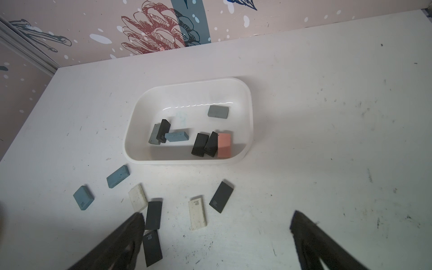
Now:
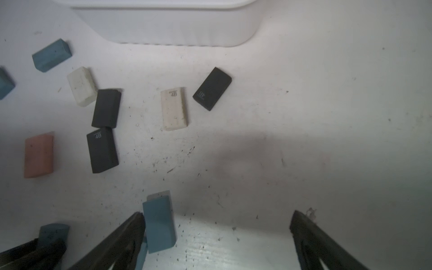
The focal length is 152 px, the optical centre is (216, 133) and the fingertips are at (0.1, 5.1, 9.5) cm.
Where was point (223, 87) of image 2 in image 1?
[228, 194]
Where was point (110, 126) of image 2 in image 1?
[156, 229]
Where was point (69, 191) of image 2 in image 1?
out of view
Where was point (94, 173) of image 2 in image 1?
[147, 266]
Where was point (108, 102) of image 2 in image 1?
[155, 211]
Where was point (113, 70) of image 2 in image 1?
[156, 184]
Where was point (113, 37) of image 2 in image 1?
[155, 162]
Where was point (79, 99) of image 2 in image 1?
[136, 209]
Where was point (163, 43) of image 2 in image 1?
[187, 163]
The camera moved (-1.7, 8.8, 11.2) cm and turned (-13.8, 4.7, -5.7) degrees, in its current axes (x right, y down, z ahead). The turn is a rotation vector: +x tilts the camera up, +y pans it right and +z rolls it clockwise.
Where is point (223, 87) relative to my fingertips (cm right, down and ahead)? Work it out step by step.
In image 1: (228, 194)
Lens distortion: small, but non-square pixels can throw off triangulation
Depth: about 17.7 cm
Right of the camera: about 0.9 cm
Down from the camera: about -5.1 cm
Offset = (right, down, depth) - fingertips = (0.9, -5.1, 17.7) - (0.1, 5.1, 9.5) = (0.8, -10.2, 8.2) cm
Would closing now pinch that exact spot? no
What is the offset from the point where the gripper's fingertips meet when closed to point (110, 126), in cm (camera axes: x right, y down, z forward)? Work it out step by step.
In image 1: (156, 229)
Lens distortion: small, but non-square pixels can throw off triangulation
Depth: about 17.9 cm
Right of the camera = (x - centre x) * depth / focal length = (110 - 216) * 17.9 / 152 = -12.5 cm
Down from the camera = (y - centre y) * depth / focal length = (126 - 133) * 17.9 / 152 = -0.8 cm
Offset = (right, down, depth) - fingertips = (-12.5, -0.8, 17.9) - (0.1, 5.1, 9.5) = (-12.6, -5.9, 8.4) cm
Would closing now pinch that exact spot? no
